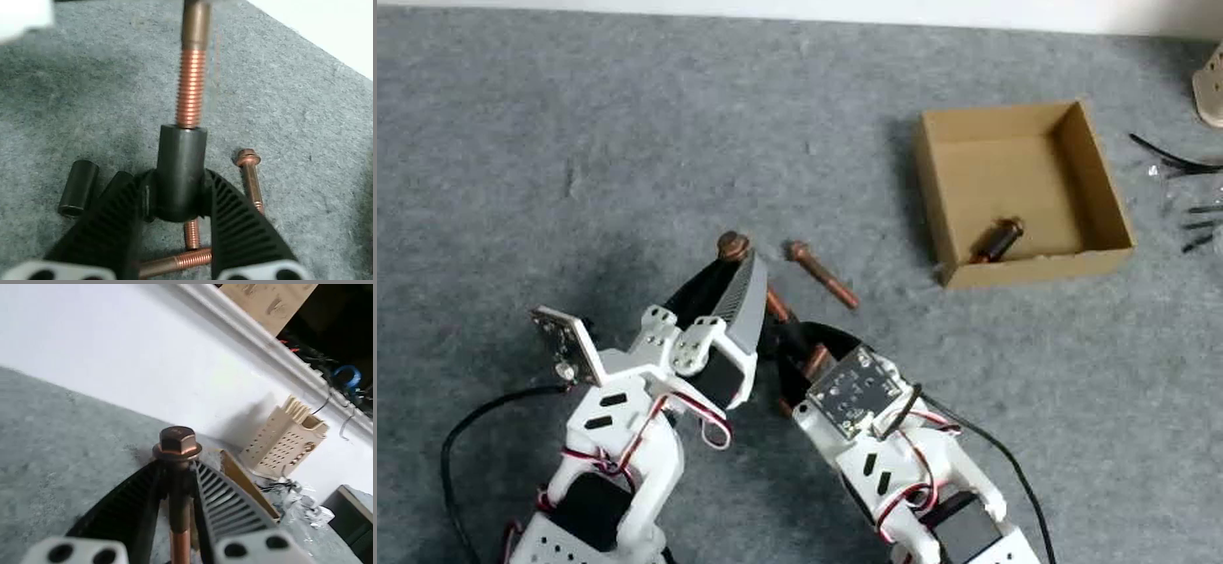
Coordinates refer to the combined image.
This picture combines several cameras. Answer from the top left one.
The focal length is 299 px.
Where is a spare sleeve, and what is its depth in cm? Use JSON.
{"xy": [78, 188], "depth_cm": 18.7}
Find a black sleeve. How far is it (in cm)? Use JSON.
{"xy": [181, 171], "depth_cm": 11.7}
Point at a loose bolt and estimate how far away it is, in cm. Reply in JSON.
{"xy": [250, 177], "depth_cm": 23.5}
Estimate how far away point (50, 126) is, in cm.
22.7
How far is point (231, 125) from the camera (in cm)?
28.1
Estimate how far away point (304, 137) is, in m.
0.298
